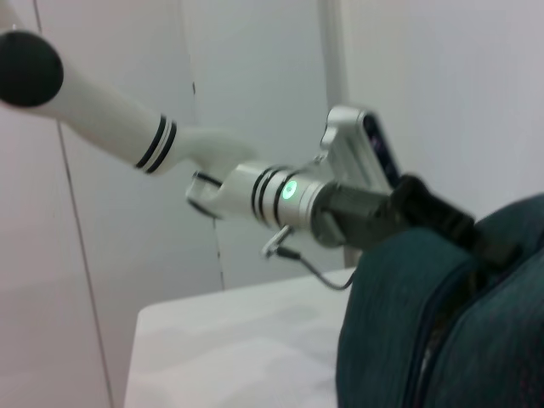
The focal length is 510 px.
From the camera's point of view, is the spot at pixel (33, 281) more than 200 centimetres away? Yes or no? No.
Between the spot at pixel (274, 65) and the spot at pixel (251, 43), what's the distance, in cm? 8.1
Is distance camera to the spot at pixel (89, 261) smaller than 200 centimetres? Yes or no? Yes.
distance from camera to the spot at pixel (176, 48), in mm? 1380
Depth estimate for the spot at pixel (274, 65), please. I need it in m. 1.378
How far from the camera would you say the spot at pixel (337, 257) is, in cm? 147.4
